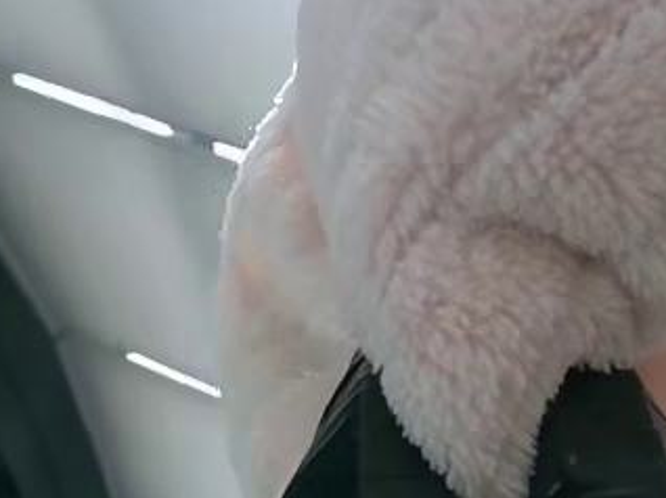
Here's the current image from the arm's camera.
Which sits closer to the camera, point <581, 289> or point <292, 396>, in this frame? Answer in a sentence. Between point <292, 396> and point <581, 289>, the nearer to the camera turns out to be point <581, 289>.
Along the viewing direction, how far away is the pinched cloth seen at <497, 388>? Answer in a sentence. From the lens, the pinched cloth seen at <497, 388> is about 6.2 centimeters away.
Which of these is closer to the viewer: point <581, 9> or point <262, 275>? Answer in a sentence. Of point <581, 9> and point <262, 275>, nearest the camera position is point <581, 9>.
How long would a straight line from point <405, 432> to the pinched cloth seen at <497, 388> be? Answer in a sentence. The direct distance between point <405, 432> and the pinched cloth seen at <497, 388> works out to 0.8 centimeters.
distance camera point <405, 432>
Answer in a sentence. The camera is separated from point <405, 432> by 6.4 centimeters.
